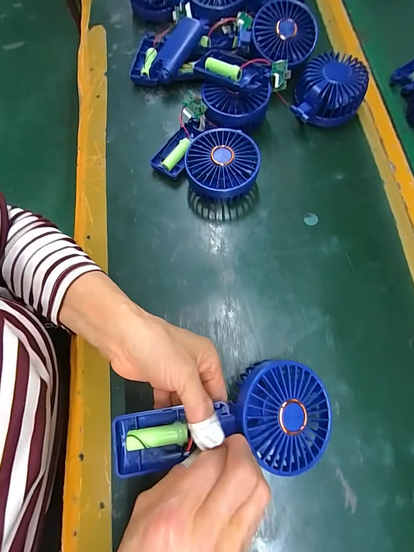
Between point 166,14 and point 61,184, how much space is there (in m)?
1.591

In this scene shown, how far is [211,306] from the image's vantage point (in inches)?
11.81

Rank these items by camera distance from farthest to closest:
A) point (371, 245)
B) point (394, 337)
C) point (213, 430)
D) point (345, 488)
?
point (371, 245), point (394, 337), point (345, 488), point (213, 430)

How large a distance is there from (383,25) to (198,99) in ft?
1.878

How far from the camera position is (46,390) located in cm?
20.4

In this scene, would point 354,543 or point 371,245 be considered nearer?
point 354,543

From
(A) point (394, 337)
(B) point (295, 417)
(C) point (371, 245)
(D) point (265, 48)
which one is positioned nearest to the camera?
(B) point (295, 417)

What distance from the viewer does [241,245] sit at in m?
0.321

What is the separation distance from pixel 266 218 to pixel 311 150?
0.121 m

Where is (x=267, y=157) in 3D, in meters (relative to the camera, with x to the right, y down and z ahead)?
(0.082, -0.159, 0.359)

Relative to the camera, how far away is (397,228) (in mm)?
322

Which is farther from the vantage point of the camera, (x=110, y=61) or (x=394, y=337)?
(x=110, y=61)

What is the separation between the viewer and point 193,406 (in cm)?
18.8

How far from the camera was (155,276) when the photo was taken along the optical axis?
0.309 metres

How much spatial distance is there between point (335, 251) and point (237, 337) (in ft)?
0.505

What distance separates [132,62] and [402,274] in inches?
19.23

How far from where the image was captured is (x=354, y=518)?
0.240 meters

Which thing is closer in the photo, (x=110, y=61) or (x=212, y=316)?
(x=212, y=316)

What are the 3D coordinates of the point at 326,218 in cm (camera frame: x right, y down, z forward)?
(15.0, -7.3, 33.5)

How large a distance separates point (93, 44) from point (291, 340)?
1.827 ft

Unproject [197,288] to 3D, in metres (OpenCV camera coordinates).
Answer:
(-0.011, 0.014, 0.306)

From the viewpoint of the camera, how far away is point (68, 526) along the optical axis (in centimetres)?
24.7

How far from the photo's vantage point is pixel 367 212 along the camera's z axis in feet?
1.092
